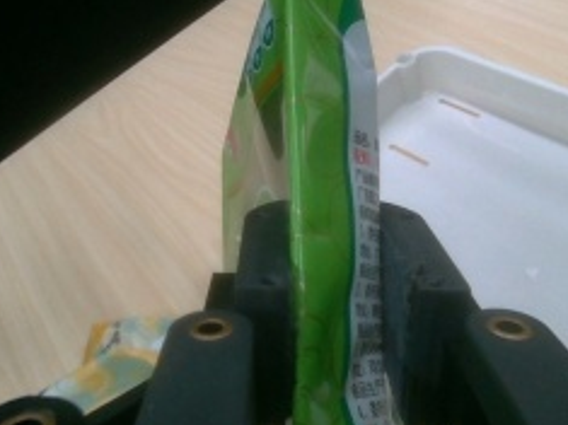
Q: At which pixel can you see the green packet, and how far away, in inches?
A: 317,160, 3 inches
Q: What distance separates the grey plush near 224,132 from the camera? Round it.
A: I can't see the grey plush here.
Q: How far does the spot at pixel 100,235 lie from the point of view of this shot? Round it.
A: 17 inches
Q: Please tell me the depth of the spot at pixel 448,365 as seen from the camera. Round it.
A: 3 inches
